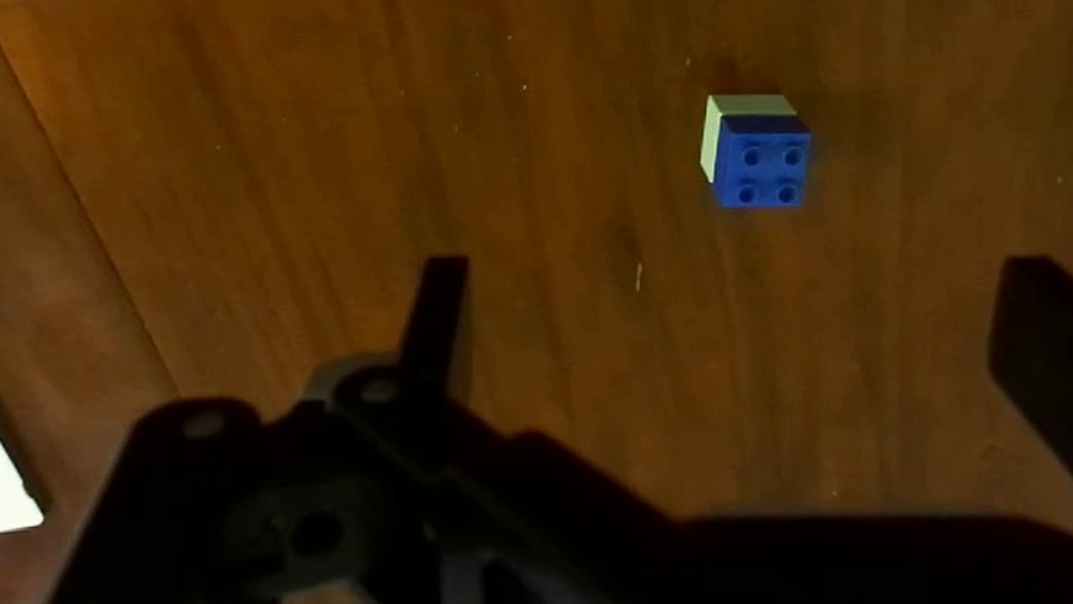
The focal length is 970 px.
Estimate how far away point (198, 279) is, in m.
0.430
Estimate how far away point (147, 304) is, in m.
0.433
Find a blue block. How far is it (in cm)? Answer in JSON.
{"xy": [759, 170], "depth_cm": 38.2}
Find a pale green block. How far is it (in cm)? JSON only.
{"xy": [750, 108], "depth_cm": 39.8}
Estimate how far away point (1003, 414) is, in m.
0.521
